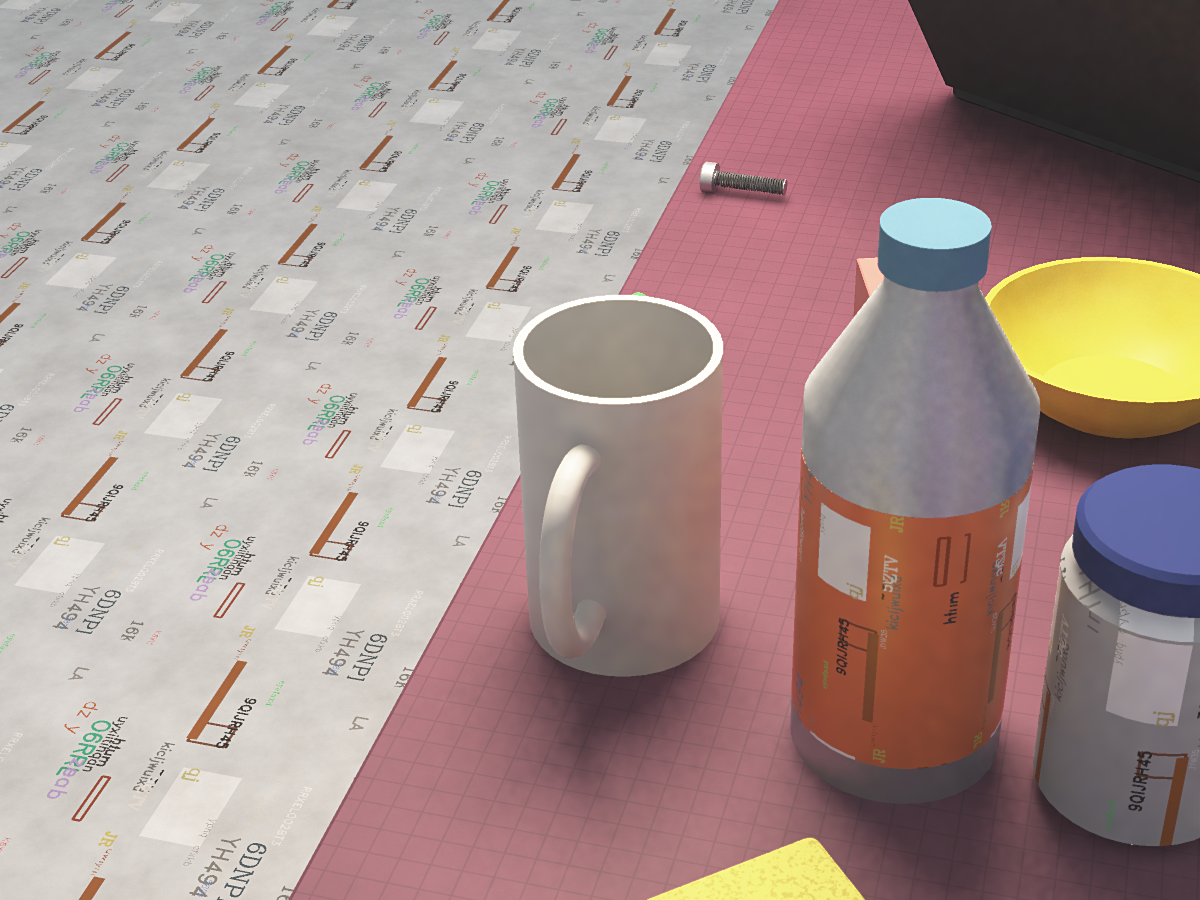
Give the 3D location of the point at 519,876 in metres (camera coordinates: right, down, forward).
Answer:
(-0.024, 0.128, 0.575)

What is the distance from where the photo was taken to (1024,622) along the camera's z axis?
26.25 inches

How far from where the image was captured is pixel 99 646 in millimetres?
1726

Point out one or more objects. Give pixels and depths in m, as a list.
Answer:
- bottle (912, 521): 0.534 m
- mug (621, 481): 0.603 m

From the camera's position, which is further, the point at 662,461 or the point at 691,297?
the point at 691,297

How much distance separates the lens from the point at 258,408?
6.722 ft

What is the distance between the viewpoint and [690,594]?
0.64 m

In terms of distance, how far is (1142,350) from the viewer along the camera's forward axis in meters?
0.80

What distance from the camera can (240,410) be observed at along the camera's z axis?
2.05 meters

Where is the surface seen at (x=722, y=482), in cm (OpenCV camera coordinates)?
(4.8, 1.3, 74.2)

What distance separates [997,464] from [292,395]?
5.261 ft

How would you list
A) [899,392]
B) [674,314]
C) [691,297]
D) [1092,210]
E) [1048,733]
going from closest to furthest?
1. [899,392]
2. [1048,733]
3. [674,314]
4. [691,297]
5. [1092,210]

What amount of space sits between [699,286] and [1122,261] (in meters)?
0.19

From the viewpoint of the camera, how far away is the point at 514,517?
726 mm

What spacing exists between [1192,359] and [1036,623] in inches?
7.12

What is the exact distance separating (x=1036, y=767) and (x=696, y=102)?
2165 millimetres

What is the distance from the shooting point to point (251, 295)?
2254mm

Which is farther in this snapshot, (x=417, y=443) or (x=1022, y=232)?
(x=417, y=443)
